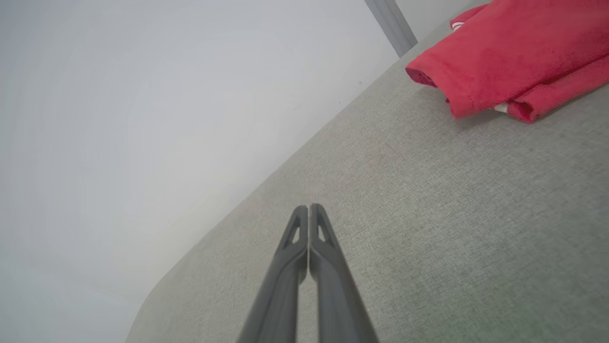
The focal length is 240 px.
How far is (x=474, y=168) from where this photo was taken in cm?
18.4

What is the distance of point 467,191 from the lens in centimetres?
17.7

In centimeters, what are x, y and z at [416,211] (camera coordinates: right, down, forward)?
(9.5, 3.5, 19.7)

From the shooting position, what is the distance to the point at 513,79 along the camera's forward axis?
0.18m

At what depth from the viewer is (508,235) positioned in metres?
0.14

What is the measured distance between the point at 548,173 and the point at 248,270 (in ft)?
1.07

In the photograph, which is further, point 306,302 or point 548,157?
point 306,302

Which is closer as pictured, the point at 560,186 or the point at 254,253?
the point at 560,186

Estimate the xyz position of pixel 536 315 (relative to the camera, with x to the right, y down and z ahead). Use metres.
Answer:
(0.124, 0.078, 0.117)

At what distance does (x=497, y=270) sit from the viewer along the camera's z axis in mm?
139

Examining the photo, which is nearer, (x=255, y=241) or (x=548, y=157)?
(x=548, y=157)

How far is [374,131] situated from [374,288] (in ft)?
0.63

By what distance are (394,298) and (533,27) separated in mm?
241

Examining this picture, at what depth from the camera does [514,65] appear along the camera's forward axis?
0.597 ft

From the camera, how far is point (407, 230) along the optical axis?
19.2 cm

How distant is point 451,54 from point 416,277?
0.20m

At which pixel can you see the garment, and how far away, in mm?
[505,62], 185 mm

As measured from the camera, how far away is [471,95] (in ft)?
0.62
